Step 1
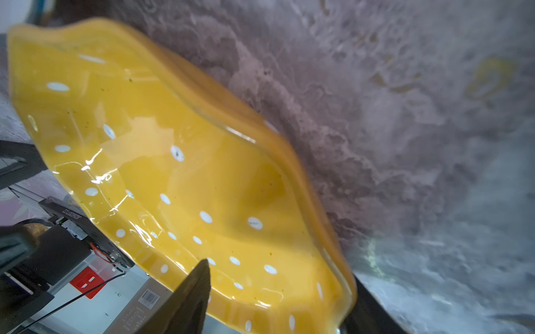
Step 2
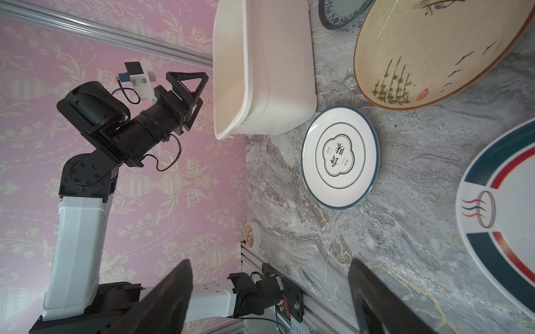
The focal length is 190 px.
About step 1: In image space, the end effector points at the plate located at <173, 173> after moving up.
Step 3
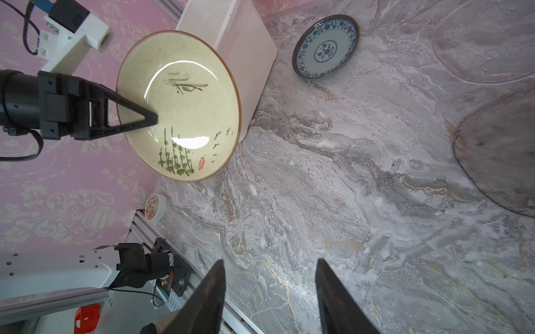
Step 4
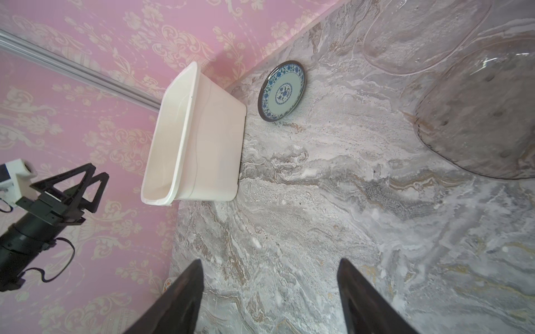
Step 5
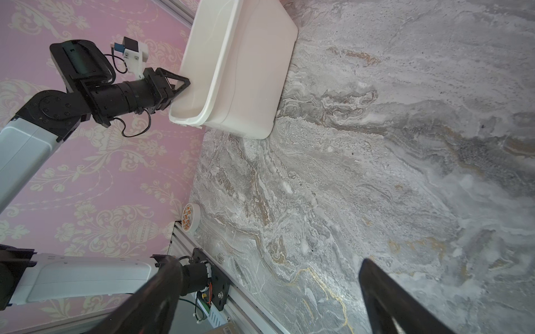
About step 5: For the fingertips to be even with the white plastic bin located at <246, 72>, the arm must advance 34.5 centimeters.
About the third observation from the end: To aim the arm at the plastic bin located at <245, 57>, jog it 5.4 centimeters to the left and 10.0 centimeters up.
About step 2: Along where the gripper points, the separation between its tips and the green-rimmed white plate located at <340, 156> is 26.3 centimeters.
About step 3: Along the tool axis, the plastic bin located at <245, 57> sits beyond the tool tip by 42.6 centimeters.
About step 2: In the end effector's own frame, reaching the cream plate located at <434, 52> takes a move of 20.5 centimeters to the right, 10.0 centimeters up and 20.5 centimeters forward.
